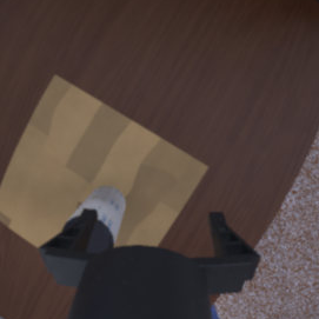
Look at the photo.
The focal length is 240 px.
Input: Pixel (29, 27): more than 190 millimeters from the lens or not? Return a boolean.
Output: true
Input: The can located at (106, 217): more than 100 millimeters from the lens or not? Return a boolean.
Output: true
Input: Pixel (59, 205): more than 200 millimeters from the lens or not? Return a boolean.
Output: true
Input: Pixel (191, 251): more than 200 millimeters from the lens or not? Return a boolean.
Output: true
